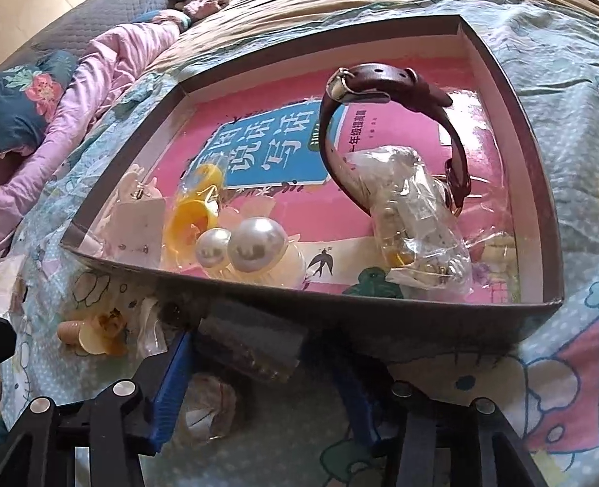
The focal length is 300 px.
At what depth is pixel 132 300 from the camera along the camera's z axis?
169 mm

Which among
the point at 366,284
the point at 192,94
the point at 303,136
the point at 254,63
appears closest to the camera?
the point at 366,284

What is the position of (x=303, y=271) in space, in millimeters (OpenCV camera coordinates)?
(2, 11, 122)

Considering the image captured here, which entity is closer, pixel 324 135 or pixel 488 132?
pixel 324 135

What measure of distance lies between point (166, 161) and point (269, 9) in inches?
23.60

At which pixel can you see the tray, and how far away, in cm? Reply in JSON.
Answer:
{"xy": [361, 316], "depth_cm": 8.7}

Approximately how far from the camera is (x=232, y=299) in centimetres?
10.5

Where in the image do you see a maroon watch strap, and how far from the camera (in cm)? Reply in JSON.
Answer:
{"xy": [400, 83], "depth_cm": 7.2}

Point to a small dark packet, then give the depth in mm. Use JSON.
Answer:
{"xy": [250, 346], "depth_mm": 95}

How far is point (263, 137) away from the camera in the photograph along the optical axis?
200mm

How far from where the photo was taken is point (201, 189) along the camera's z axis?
6.71 inches

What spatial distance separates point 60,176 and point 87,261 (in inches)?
18.60

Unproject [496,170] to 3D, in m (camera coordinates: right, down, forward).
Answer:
(0.097, -0.036, 0.120)

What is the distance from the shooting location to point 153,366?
0.08 meters

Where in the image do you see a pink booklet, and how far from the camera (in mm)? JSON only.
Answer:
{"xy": [424, 147], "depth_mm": 143}

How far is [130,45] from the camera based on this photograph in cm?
73.7

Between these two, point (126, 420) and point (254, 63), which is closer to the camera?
point (126, 420)

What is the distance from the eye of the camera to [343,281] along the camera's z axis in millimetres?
121

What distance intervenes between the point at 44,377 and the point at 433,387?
254 mm

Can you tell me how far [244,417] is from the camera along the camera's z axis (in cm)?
10.2

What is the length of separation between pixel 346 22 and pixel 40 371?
514 millimetres
